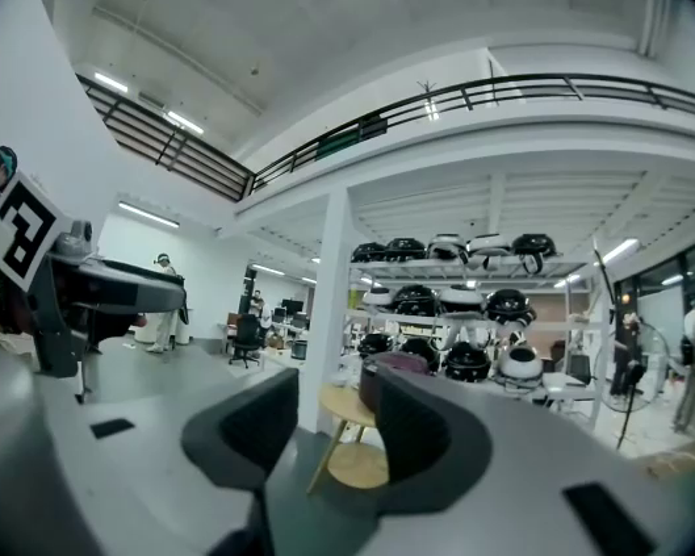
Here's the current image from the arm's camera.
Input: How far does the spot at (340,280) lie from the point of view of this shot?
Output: Roughly 1.77 m.
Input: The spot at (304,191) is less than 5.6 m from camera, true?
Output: Yes.
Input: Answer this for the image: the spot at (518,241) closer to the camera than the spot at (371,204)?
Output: Yes.
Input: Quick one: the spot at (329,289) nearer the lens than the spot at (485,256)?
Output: No.
